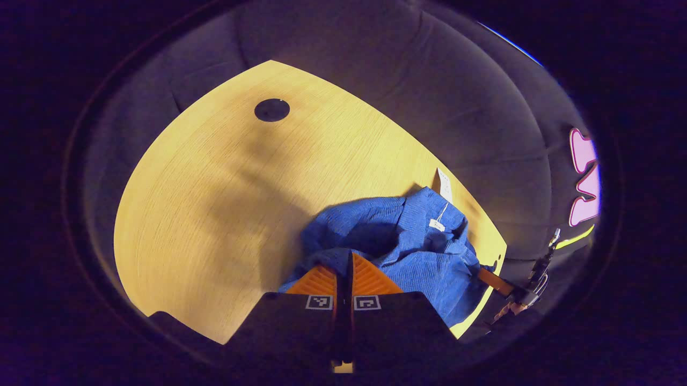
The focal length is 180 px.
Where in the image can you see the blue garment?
[413,252]

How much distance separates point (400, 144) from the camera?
32.2 cm

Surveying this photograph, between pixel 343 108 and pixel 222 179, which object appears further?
pixel 343 108

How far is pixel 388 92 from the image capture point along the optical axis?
0.727 feet

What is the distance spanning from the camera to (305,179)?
0.830 ft

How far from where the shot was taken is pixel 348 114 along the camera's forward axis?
288 millimetres

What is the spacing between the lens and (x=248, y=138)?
229 millimetres

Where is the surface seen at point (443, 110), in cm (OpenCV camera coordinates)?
(15.8, -15.8, 20.4)

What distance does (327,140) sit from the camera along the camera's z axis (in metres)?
0.272

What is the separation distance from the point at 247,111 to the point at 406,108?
0.277 metres

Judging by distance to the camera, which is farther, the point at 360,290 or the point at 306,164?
the point at 306,164

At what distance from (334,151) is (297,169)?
0.232 feet

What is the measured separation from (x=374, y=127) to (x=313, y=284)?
1.022ft

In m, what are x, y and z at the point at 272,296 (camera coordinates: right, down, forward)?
(-0.038, 0.059, 0.071)

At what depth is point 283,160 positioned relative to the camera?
0.244 metres

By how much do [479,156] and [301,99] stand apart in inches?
14.44

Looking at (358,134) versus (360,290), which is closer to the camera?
(360,290)

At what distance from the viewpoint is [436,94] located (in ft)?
0.593

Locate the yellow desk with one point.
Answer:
(214, 203)
